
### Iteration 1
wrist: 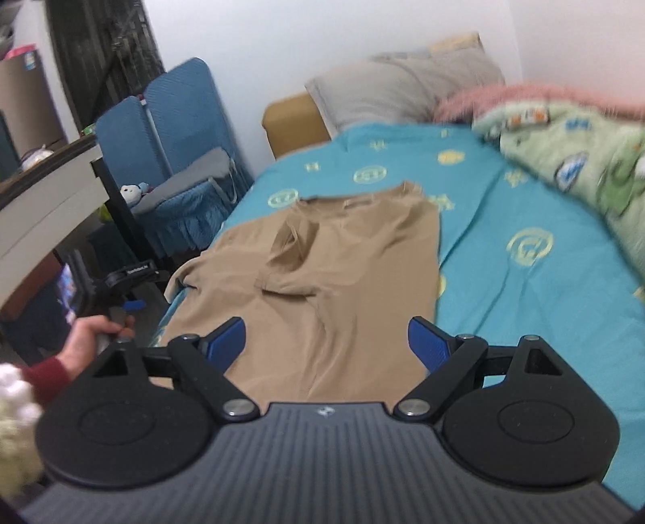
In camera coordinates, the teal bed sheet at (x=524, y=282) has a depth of 29.8 centimeters.
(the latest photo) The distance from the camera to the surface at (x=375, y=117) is 84.0 centimeters.
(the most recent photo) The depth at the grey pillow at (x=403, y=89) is 81.9 centimeters.

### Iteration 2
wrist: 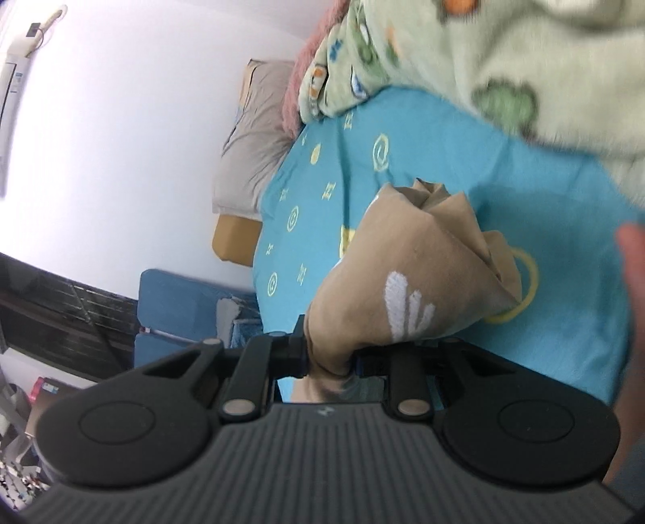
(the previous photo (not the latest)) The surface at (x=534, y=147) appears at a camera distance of 43.4 centimeters.
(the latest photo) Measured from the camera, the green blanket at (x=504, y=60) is 14.9 centimeters away.
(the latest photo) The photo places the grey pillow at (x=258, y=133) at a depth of 104.2 centimeters.
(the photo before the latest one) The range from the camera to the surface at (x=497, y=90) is 59.3 centimeters.
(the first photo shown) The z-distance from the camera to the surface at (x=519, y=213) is 39.9 centimeters.
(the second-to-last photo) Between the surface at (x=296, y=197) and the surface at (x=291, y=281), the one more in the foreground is the surface at (x=291, y=281).
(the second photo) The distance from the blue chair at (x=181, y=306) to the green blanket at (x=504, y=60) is 157.6 centimeters.
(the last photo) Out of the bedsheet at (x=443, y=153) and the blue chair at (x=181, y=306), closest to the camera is the bedsheet.
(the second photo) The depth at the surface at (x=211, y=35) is 99.1 centimeters.
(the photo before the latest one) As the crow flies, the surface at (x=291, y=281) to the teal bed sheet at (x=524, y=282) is 28.5 centimeters.
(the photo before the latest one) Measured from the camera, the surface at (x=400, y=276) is 32.8 centimeters away.
